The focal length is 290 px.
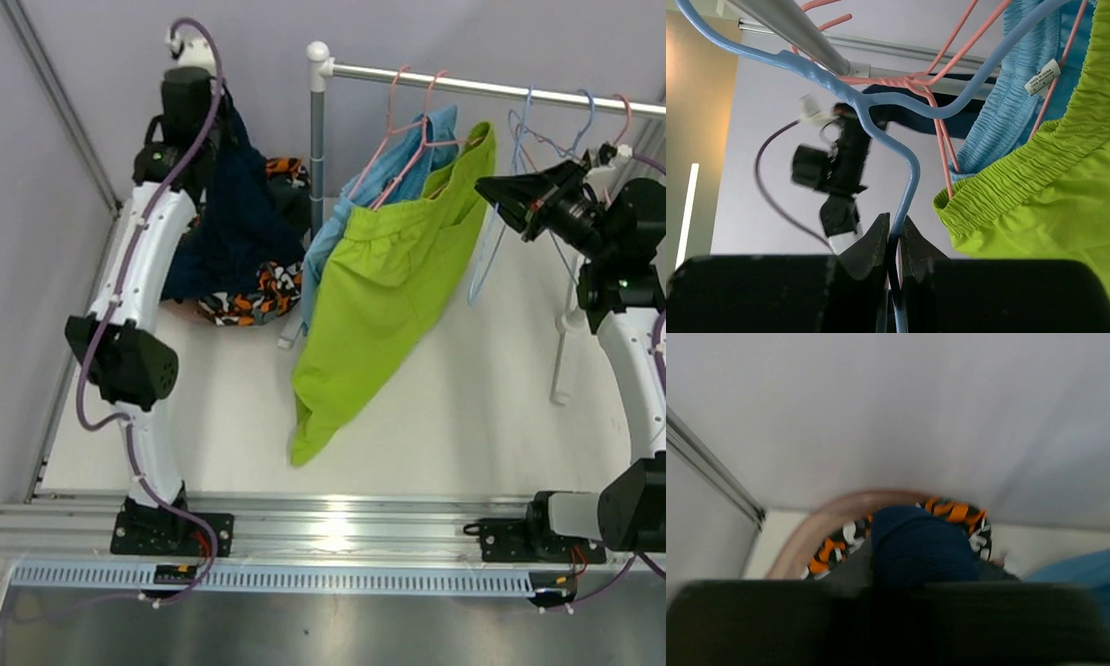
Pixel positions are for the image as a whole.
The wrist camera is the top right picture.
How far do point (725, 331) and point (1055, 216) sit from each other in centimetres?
26.9

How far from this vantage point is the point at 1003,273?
0.104ft

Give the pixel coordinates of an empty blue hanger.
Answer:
(913,175)

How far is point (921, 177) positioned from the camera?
0.876 m

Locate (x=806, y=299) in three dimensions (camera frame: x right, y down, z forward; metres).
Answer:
(-0.008, 0.014, 0.031)

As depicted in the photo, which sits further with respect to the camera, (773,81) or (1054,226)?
(773,81)

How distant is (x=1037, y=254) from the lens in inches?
10.70

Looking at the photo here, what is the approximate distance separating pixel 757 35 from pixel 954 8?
54.4cm

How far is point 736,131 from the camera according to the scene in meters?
0.836

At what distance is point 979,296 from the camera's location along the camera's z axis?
30 mm

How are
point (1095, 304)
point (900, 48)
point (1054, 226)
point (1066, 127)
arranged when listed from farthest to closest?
point (900, 48) → point (1054, 226) → point (1066, 127) → point (1095, 304)

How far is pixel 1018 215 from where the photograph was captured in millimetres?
259

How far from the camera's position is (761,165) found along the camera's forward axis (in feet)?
2.780

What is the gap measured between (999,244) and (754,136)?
757 mm

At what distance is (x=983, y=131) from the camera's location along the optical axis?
11.30 inches

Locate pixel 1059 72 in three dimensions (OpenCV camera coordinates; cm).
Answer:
(14.2, -7.8, 23.3)

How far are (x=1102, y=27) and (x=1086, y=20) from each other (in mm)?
99

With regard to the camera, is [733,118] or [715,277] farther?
[733,118]
